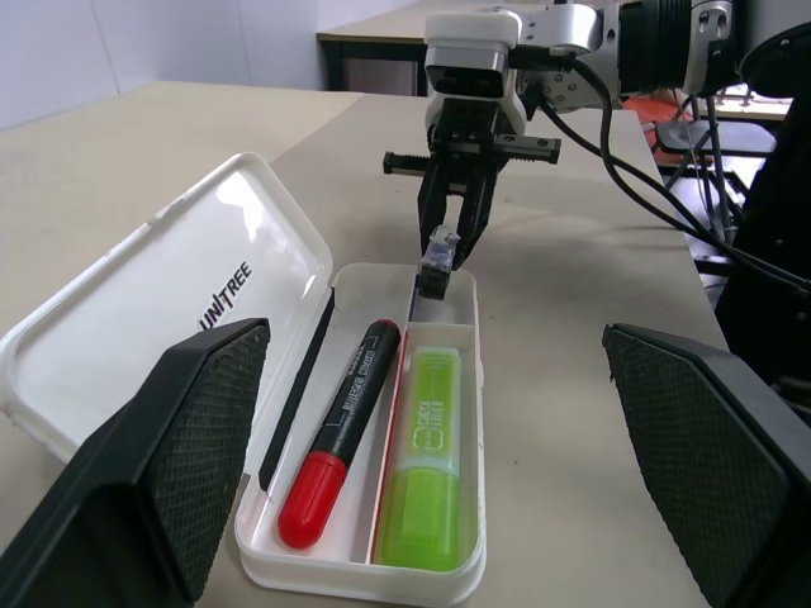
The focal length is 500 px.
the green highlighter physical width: 2.9 cm.
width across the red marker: 1.8 cm.
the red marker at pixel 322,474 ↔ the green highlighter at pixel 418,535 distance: 4.7 cm.
